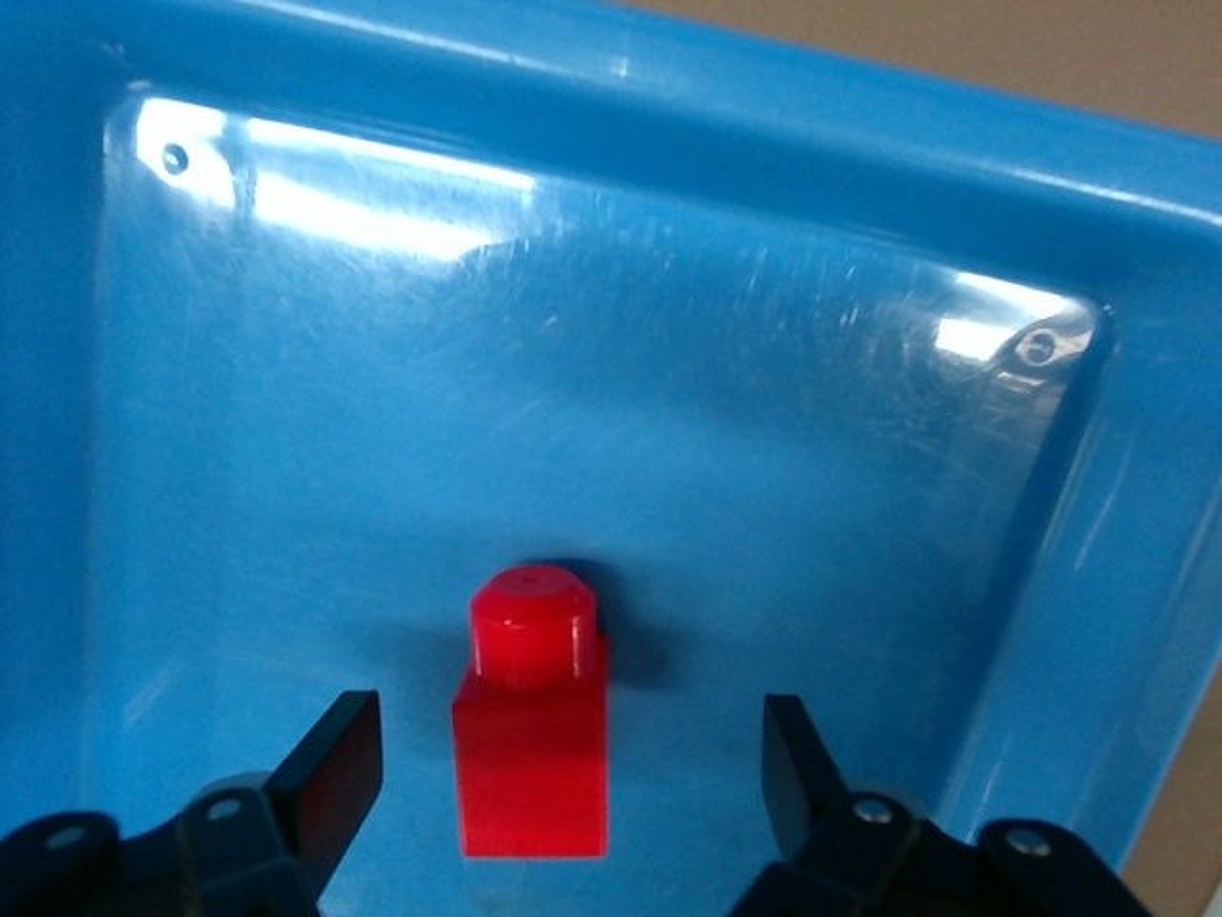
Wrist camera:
Can the hand, opened 0.6 inches, get around the red block?

nope

Before I go further, how long is the red block? Give it in inches.

2.3

Find the distance between the red block located at (529, 767) and the blue tray located at (575, 384). Give it in inches.

3.1

